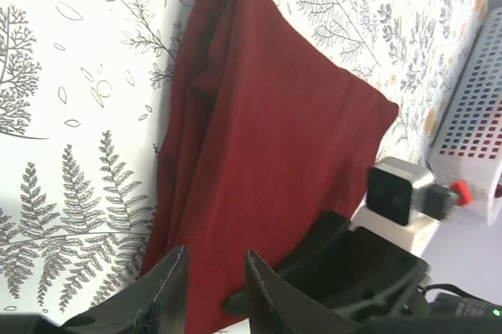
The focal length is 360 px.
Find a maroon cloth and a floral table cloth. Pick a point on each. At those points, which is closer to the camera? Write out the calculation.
Maroon cloth: pixel (271, 143), depth ~ 22.5 cm
Floral table cloth: pixel (52, 84), depth ~ 14.3 cm
Comparison: 14.3 < 22.5
Closer: floral table cloth
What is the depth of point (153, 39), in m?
0.169
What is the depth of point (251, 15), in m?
0.177
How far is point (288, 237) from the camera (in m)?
0.267
